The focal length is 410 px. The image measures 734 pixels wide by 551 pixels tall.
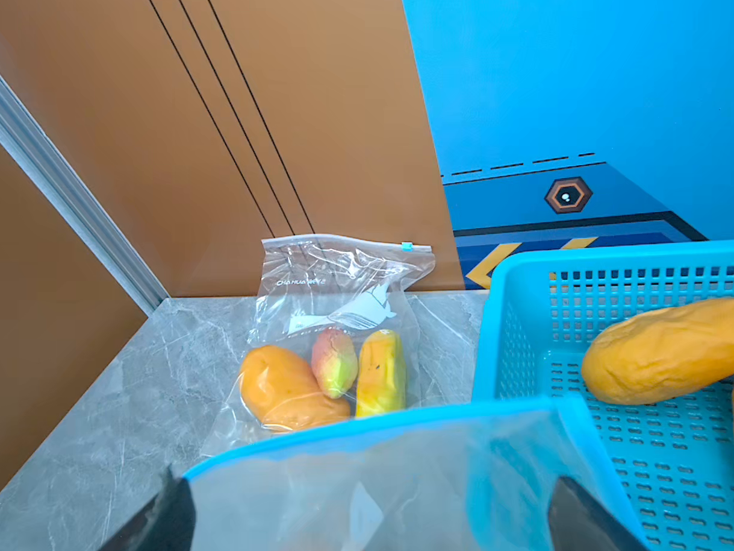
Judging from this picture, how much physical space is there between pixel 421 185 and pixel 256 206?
0.251 meters

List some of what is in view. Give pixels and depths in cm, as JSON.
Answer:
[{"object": "basket", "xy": [520, 315], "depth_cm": 40.0}]

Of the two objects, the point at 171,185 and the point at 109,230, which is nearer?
the point at 171,185

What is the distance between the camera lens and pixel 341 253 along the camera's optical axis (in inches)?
23.39

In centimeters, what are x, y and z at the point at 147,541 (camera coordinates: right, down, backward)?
(-4.2, 4.7, -7.9)

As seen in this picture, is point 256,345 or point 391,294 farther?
point 256,345

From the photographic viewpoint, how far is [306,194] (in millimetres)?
555

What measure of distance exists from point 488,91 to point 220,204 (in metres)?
0.411

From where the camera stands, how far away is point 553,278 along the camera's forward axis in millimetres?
398

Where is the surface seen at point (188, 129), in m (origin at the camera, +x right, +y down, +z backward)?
(-0.239, -0.182, -0.543)

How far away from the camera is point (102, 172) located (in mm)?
647

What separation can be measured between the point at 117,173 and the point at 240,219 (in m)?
0.209

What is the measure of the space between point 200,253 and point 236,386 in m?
0.261

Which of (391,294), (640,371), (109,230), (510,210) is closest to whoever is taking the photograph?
(640,371)

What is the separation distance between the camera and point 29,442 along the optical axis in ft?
2.043

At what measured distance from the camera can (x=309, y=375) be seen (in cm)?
46.1

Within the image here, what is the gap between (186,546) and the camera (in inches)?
3.70

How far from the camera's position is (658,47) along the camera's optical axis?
340mm
